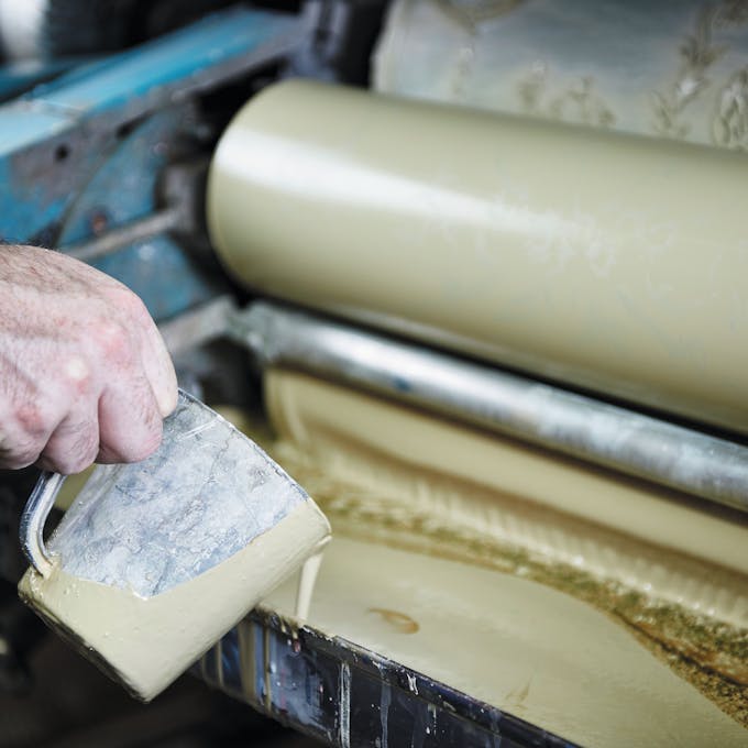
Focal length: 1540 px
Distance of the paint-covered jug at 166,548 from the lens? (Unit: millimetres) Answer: The estimated depth of the paint-covered jug at 166,548 from the camera is 696 mm.
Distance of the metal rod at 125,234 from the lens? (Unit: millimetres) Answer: The estimated depth of the metal rod at 125,234 from the camera is 1017 mm.
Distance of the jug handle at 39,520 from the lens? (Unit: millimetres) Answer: The estimated depth of the jug handle at 39,520 from the camera is 690 mm.
